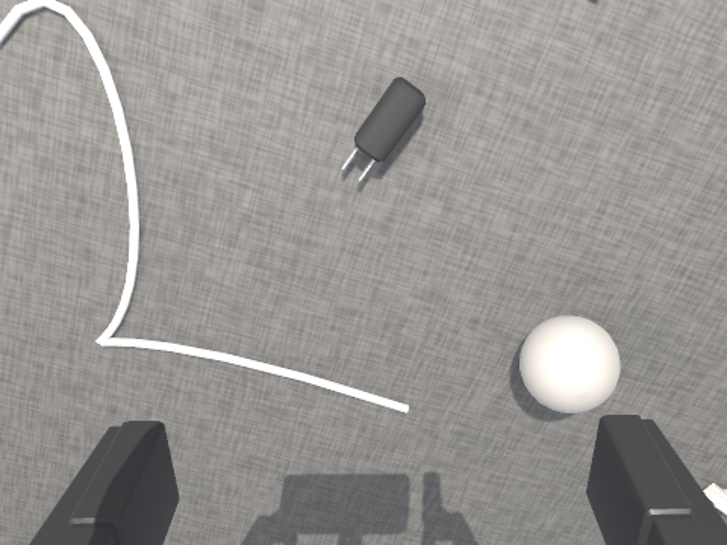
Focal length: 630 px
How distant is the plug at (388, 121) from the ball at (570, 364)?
The actual distance between the ball at (570, 364) and the plug at (388, 121) is close to 190 mm.

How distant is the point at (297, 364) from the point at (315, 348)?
The actual distance between the point at (315, 348) and the point at (297, 364) is close to 19 mm.

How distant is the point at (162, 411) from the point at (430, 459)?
The actual distance between the point at (430, 459) and the point at (162, 411) is close to 215 mm.

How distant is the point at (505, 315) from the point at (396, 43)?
The actual distance between the point at (396, 43) and the point at (505, 315) is close to 202 mm.

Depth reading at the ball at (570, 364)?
The z-distance from the camera to the ball at (570, 364) is 396 mm.

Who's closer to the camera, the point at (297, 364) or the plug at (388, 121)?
The point at (297, 364) and the plug at (388, 121) differ in depth, and the closer of them is the plug at (388, 121).

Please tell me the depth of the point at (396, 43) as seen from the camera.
The distance between the lens and the point at (396, 43) is 378 mm.

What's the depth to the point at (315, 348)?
Judging by eye, the point at (315, 348) is 470 mm from the camera.

